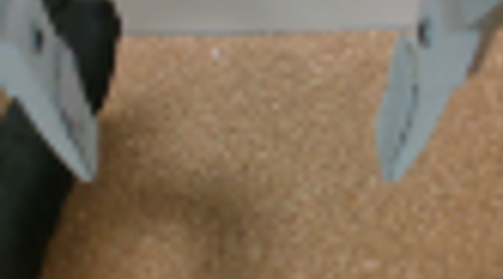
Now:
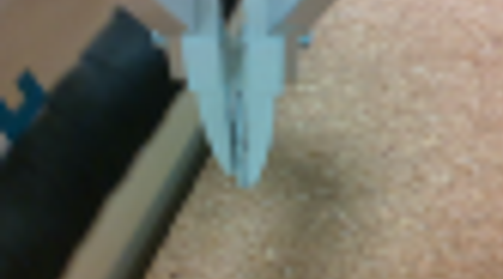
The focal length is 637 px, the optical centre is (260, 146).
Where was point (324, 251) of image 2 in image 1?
out of view
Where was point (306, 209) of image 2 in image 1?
out of view
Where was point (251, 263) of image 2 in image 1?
out of view
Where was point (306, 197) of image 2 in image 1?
out of view
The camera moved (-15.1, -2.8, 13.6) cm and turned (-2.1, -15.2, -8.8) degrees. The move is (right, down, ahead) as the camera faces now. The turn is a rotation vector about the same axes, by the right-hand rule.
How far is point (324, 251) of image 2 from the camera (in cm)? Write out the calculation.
Match in image 1: out of view, so can't triangulate
Depth ≈ 29.6 cm
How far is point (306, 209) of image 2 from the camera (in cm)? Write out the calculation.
Match in image 1: out of view, so can't triangulate
Depth ≈ 31.1 cm
